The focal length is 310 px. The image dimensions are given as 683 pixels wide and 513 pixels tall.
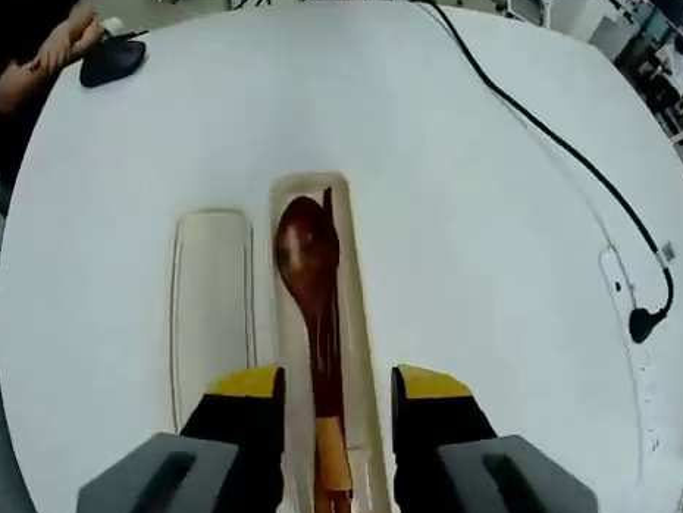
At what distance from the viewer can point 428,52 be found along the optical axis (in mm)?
300

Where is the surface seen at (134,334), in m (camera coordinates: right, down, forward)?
(-0.134, 0.054, 0.166)

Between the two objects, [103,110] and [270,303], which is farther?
[103,110]

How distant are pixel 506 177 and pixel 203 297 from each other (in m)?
0.26

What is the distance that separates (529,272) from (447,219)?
0.08 meters

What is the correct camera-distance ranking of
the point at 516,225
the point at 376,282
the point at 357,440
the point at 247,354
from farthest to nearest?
the point at 516,225
the point at 376,282
the point at 247,354
the point at 357,440

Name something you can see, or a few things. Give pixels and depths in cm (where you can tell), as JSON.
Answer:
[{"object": "black computer mouse", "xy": [112, 63], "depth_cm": 22.8}, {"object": "black shirt", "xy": [11, 21]}, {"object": "beige oblong cutlery case", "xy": [357, 328], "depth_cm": 17.0}, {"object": "black cable", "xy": [594, 172]}, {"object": "dark reddish-brown wooden spoon", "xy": [310, 280], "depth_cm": 17.5}, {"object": "round white table", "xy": [463, 166], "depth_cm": 23.9}]

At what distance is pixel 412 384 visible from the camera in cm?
9.3

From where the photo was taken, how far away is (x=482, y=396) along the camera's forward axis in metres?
0.18

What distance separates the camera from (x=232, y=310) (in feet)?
0.59

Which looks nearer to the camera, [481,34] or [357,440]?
[357,440]

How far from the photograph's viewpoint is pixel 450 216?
0.22 meters

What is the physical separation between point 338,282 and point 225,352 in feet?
0.26

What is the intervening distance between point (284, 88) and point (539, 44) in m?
0.49

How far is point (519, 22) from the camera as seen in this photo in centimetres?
40.4

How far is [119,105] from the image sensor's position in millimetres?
230

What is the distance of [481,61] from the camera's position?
310 mm

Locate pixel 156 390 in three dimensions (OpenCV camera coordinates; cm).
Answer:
(-11.4, 8.6, 15.6)
